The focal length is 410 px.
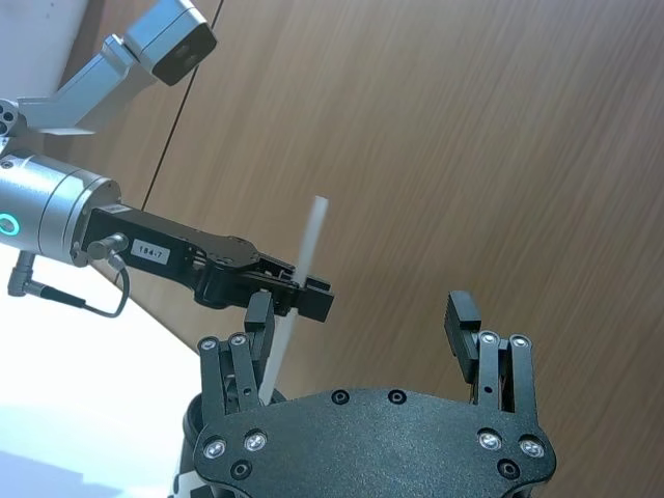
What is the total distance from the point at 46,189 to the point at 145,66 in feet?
0.289

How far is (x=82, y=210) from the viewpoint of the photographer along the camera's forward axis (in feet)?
0.736

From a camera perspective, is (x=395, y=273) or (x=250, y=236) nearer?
(x=395, y=273)

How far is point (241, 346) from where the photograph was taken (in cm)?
15.0

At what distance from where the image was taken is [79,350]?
1.509 ft

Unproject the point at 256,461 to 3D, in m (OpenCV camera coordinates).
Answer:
(-0.019, 0.053, 0.102)

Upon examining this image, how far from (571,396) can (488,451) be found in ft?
1.026

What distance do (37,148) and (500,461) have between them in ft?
0.936

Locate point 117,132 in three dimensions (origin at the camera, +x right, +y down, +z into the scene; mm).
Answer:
(-459, -247, 859)

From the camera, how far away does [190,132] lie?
26.74 inches

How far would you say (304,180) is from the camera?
1.759 feet

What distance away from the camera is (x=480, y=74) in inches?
17.32

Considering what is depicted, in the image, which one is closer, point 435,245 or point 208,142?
point 435,245

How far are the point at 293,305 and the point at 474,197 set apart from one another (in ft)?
0.796

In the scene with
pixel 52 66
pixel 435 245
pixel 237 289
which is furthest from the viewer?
pixel 52 66

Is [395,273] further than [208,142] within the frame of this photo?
No

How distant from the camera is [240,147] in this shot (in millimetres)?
615

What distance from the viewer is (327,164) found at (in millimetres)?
518

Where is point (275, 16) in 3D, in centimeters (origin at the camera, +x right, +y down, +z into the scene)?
(-9.0, -35.7, 62.0)

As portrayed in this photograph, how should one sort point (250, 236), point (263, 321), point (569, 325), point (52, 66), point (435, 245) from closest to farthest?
point (263, 321) < point (569, 325) < point (435, 245) < point (250, 236) < point (52, 66)

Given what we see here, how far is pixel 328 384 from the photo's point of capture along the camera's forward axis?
1.520 ft

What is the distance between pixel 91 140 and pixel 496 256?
0.912 meters

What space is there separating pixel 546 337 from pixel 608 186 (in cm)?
14.7
